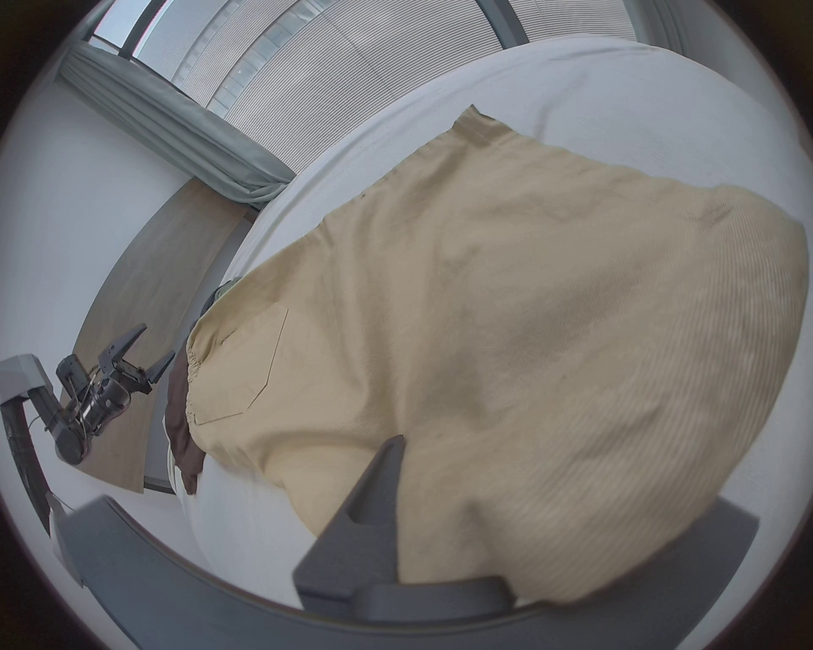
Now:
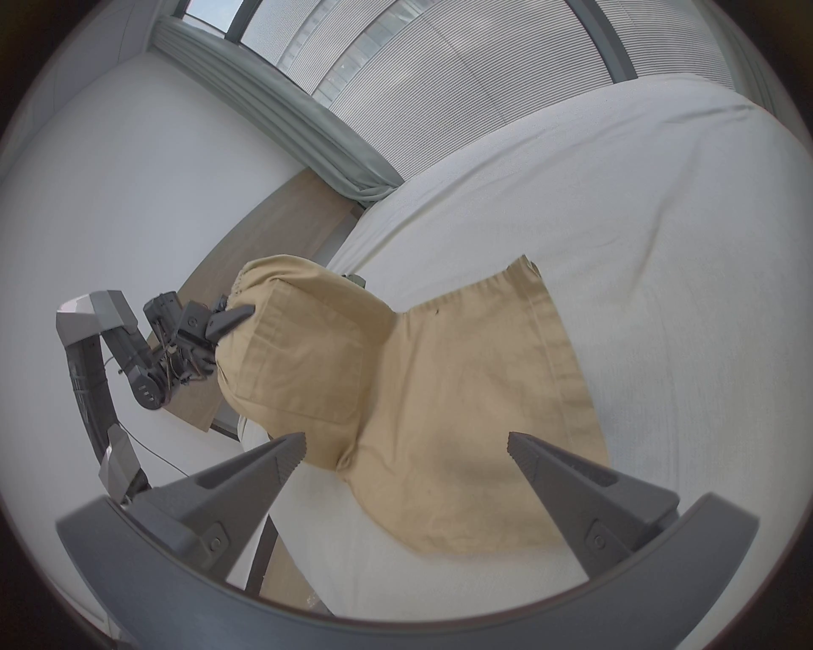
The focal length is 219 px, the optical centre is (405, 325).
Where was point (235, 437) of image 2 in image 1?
[171, 491]
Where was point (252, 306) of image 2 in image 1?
moved
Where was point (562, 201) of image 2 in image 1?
[430, 136]
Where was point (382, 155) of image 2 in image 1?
[270, 151]
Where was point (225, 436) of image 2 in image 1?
[161, 492]
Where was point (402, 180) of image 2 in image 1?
[294, 175]
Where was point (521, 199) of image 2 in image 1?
[390, 150]
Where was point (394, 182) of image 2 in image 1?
[285, 177]
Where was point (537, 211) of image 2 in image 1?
[404, 153]
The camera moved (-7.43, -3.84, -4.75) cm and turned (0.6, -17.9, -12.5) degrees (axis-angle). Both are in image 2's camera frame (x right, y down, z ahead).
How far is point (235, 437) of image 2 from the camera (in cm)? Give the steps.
In image 1: (171, 491)
Lens distortion: too large to triangulate
Depth by eye ~ 68.8 cm
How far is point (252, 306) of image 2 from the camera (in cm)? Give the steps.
In image 1: it moved, so can't triangulate
Depth by eye ~ 19.1 cm
